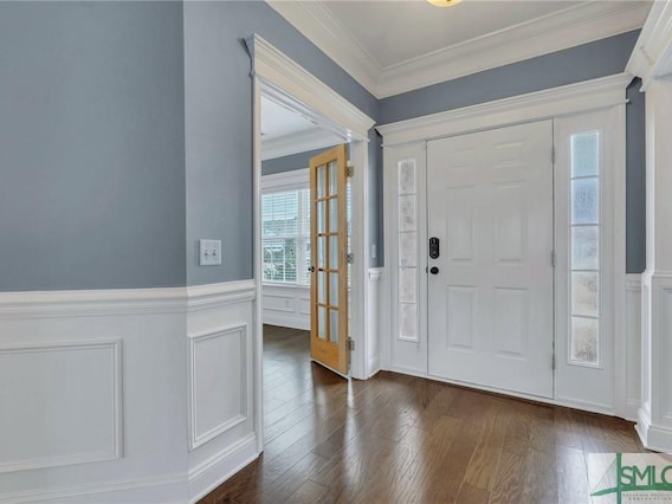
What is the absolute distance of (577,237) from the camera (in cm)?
241

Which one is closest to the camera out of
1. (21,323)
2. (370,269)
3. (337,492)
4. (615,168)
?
(21,323)

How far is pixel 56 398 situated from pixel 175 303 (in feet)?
1.92

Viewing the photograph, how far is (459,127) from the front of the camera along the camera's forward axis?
2.78 metres

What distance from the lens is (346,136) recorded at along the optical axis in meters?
2.86

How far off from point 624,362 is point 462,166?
5.77 feet

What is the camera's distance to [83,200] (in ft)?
4.58

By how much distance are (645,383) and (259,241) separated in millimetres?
2468

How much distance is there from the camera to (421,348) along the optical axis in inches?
118

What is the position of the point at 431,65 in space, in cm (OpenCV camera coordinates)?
(80, -157, 285)

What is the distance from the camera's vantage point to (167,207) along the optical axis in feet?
4.94

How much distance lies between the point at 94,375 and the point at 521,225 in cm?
278

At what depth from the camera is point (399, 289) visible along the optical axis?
3.10 metres

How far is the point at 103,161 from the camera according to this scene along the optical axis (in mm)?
1424

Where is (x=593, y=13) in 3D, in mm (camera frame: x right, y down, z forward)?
(1713, -1590, 2274)

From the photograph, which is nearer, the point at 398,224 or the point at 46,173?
the point at 46,173

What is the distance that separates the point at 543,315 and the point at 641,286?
59 centimetres

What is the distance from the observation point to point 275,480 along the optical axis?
1.66 m

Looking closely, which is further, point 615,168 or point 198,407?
point 615,168

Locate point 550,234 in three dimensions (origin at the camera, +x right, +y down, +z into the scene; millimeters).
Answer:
(1555, -125, 2471)

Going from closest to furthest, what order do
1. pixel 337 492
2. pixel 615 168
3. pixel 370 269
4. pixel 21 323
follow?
1. pixel 21 323
2. pixel 337 492
3. pixel 615 168
4. pixel 370 269

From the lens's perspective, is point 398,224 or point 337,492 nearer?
point 337,492

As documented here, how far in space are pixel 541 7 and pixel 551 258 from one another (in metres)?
1.70
